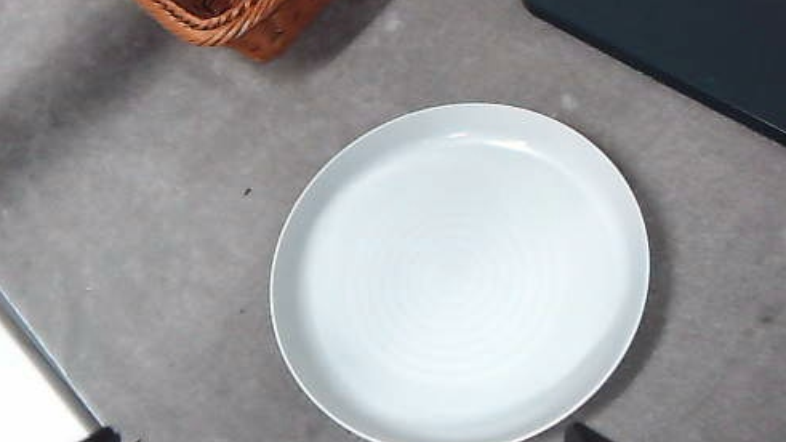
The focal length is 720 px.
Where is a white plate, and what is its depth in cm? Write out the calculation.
Pixel: (460, 281)
Edge pixels: (271, 279), (647, 279)
Span in the image = 647 - 271 = 376 px
Real span ≈ 18.5 cm
Depth = focal length · real span / span in the image = 720 · 18.5 / 376 = 35.4 cm
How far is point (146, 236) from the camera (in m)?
0.45
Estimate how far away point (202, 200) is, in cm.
44.3
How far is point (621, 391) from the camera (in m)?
0.32
